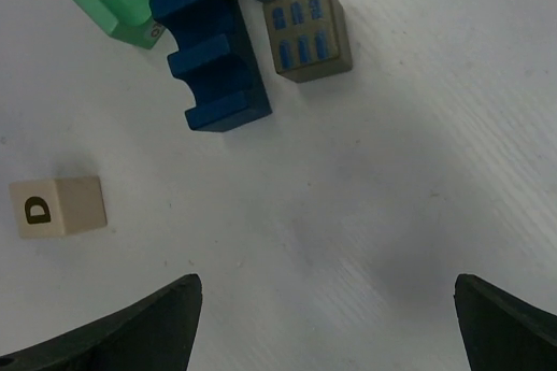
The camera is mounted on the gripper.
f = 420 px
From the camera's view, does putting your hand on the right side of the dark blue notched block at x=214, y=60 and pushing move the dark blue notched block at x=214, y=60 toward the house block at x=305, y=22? no
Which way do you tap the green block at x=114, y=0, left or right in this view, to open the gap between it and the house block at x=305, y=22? left
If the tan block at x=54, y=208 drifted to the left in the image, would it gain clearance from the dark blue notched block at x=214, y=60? yes
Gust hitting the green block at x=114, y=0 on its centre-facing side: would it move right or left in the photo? left
